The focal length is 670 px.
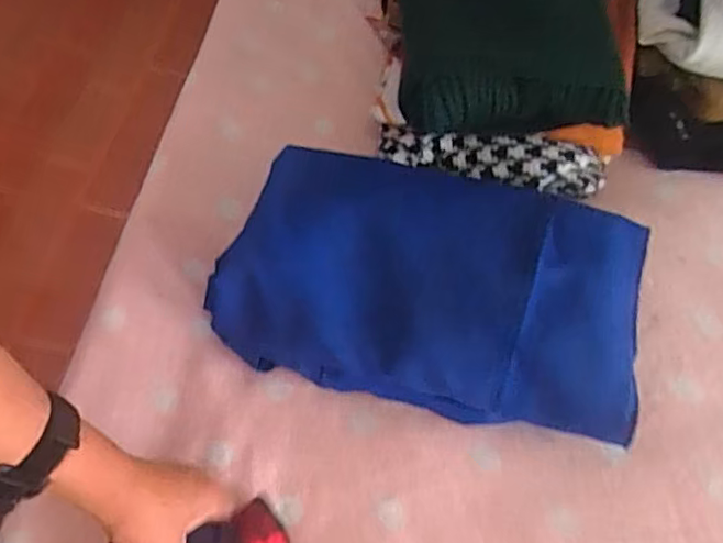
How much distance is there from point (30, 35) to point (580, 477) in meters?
1.40

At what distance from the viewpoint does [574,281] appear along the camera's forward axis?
0.54m

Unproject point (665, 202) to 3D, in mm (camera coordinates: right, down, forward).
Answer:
(300, -68, 656)

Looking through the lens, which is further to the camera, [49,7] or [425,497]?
[49,7]

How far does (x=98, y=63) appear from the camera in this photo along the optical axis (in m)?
1.39

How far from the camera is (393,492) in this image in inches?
21.68

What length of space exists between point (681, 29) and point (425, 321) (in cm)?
35.7

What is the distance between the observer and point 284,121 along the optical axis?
0.73 meters

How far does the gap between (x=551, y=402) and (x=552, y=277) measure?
0.10 meters

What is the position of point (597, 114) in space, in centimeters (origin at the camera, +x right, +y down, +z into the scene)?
(20.2, -13.4, 56.7)

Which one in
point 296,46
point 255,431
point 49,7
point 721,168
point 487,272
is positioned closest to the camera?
point 487,272

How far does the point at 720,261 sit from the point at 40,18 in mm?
1422

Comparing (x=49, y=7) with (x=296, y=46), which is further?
(x=49, y=7)

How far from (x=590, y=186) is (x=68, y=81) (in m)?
1.13

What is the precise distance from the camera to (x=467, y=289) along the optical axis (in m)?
0.53

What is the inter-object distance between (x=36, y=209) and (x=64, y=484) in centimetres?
94.0

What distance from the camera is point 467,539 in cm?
52.8

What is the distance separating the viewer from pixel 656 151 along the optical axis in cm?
66.8

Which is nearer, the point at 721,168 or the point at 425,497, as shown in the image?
the point at 425,497

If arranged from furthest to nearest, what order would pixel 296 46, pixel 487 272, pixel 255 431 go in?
pixel 296 46 → pixel 255 431 → pixel 487 272

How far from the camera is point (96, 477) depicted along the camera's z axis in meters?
0.43

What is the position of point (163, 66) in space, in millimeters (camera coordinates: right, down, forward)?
(-407, -421, 1371)

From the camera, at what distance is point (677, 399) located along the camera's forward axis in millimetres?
578
